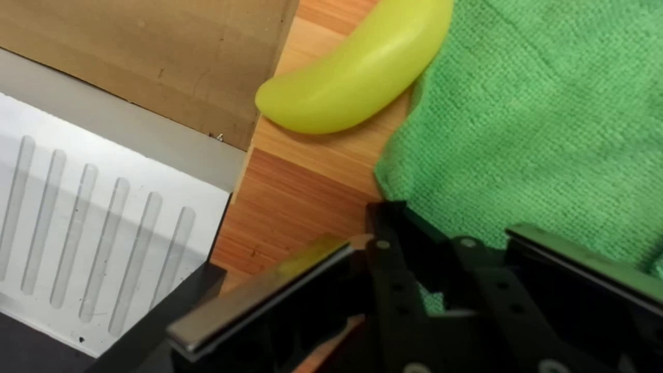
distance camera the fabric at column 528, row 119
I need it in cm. 15.8 cm
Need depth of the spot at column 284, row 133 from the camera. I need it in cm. 17.5 cm
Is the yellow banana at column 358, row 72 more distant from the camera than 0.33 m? no
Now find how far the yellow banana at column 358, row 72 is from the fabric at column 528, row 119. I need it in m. 0.075 m
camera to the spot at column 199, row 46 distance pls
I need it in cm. 27.7 cm
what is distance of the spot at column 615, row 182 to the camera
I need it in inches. 6.1 in
